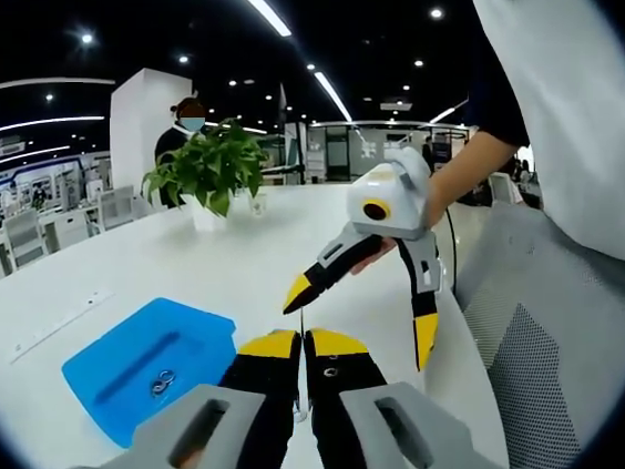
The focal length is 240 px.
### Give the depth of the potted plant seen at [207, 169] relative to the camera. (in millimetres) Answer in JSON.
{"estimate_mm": 560}

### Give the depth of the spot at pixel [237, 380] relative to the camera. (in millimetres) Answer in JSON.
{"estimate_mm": 63}

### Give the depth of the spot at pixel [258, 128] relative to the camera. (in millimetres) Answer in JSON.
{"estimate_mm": 5231}

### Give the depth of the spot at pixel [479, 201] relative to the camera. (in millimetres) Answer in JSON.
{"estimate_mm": 4253}

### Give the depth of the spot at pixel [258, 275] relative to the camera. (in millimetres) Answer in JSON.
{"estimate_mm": 411}

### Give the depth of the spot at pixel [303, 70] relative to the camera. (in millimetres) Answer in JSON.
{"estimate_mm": 3575}

